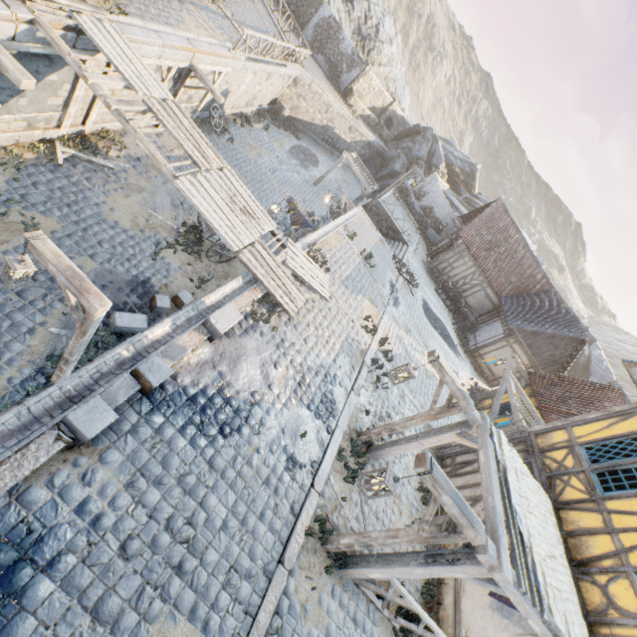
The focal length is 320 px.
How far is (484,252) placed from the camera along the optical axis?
21.8 meters

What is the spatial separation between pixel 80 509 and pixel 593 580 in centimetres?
878

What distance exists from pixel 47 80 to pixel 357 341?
10702 millimetres

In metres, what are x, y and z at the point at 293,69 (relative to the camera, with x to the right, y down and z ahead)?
(-1.63, -15.99, 20.42)

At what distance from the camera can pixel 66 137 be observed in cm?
950

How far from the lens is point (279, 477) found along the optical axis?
5.97 metres

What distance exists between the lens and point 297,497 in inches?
239

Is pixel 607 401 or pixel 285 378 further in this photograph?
pixel 607 401

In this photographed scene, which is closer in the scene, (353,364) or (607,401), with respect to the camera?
(353,364)

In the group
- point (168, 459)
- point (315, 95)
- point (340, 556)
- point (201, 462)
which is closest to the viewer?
point (168, 459)

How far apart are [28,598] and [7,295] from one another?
6.28 metres

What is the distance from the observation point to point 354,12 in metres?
31.4

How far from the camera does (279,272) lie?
855 cm

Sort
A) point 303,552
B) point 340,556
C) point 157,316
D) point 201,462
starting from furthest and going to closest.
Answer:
1. point 157,316
2. point 340,556
3. point 303,552
4. point 201,462

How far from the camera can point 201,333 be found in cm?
594

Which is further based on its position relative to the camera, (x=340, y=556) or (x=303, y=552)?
(x=340, y=556)

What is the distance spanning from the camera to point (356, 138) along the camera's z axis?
30.3 m

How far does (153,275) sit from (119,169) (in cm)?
409

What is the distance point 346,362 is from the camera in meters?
9.48

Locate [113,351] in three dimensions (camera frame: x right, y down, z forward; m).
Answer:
(-3.05, 0.50, 4.74)

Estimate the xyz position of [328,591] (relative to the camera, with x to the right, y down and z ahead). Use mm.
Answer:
(186, 4859, 5664)

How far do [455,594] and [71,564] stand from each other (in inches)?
309

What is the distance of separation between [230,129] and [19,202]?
12700mm
